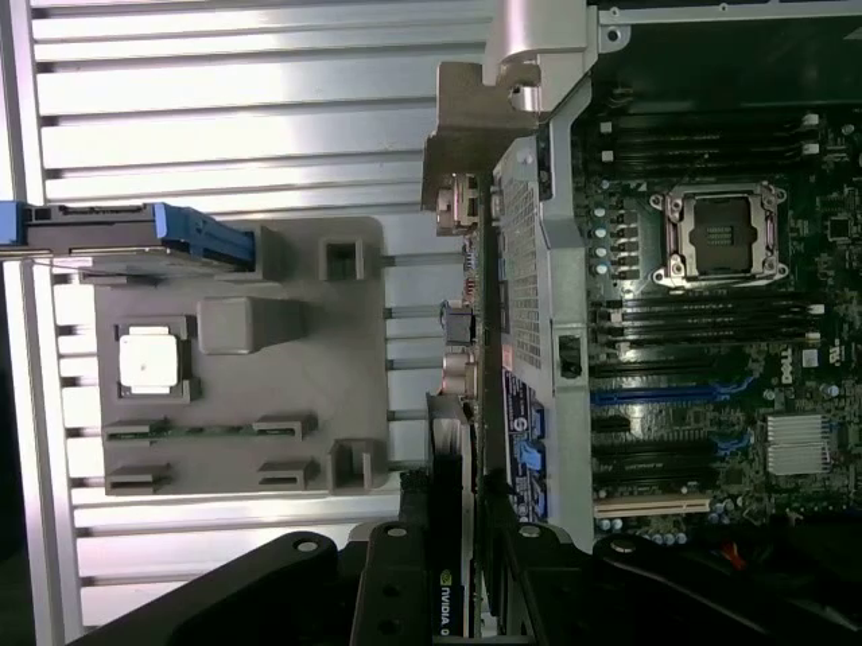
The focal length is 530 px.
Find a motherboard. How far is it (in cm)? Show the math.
Position in the image: (719, 221)
Edges: (717, 113), (717, 525)
Span in the image = 525 - 113 = 412 px
Actual span ≈ 30.5 cm
Distance = focal length · actual span / span in the image = 530 · 30.5 / 412 = 39.2 cm
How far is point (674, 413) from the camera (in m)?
0.395
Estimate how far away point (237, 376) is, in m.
0.403
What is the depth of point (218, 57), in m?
0.400
